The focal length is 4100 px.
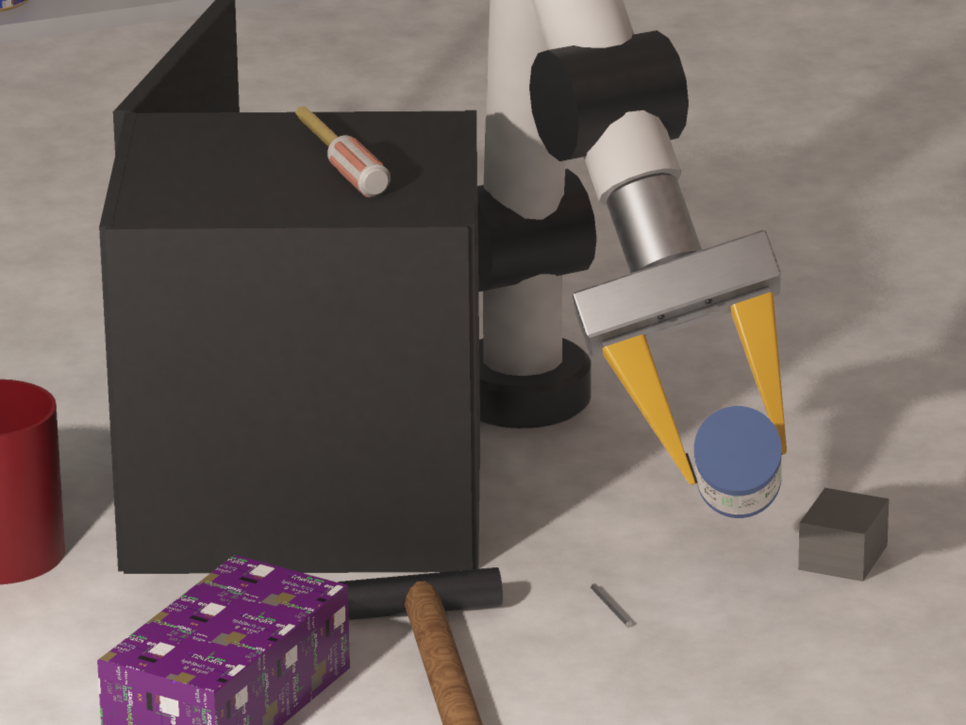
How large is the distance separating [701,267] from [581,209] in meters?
0.243

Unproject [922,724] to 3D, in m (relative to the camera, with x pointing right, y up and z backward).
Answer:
(0.284, -0.234, -2.656)

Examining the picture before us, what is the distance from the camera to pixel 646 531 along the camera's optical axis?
2.902 meters

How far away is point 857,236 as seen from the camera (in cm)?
336.4

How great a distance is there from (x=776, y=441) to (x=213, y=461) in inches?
15.42

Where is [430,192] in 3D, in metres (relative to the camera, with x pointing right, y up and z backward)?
(-0.036, 0.116, -2.791)

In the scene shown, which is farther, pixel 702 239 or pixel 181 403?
pixel 702 239

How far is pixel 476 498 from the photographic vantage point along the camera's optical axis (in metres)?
2.829

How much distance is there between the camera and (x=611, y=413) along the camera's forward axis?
120.98 inches

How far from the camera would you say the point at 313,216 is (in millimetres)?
2755

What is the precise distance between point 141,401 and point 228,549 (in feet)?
0.418

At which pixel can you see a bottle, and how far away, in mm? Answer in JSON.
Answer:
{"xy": [738, 462], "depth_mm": 2715}

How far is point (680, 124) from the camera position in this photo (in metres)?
2.840

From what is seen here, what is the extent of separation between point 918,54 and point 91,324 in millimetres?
905

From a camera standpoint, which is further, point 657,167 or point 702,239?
point 702,239

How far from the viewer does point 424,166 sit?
2832 millimetres

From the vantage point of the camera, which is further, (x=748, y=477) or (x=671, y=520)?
(x=671, y=520)

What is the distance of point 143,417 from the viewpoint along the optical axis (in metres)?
2.799

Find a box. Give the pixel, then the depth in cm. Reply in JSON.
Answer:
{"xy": [230, 650], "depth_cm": 262.2}
